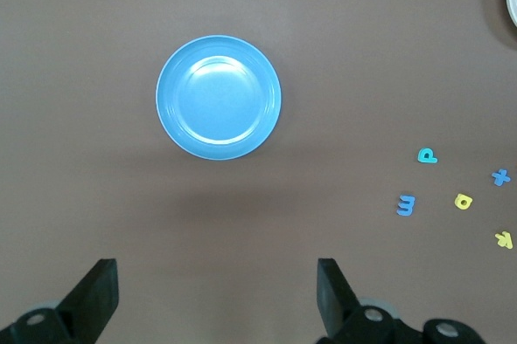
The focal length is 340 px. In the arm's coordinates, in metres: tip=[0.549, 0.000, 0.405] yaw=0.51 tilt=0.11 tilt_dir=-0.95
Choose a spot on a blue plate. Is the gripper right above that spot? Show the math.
Blue plate: pixel (218, 95)
Where the gripper would land: (230, 127)
Error right in the picture ≈ -0.019 m
Error up in the picture ≈ 0.053 m
Picture right, in the arm's axes = (cos(yaw), sin(yaw)) = (cos(0.51), sin(0.51)) = (0.873, 0.488)
Picture up, in the arm's axes = (-sin(yaw), cos(yaw)) = (-0.488, 0.873)
Move = error right × picture right + error up × picture up = -0.019 × (0.873, 0.488) + 0.053 × (-0.488, 0.873) = (-0.042, 0.037) m
Target = tip + move = (0.549, 0.000) + (-0.042, 0.037) = (0.507, 0.037) m
Distance to move = √((-0.042)² + 0.037²) = 0.056 m
Lined up (within 0.02 m)? 0.056 ≥ 0.02, so no
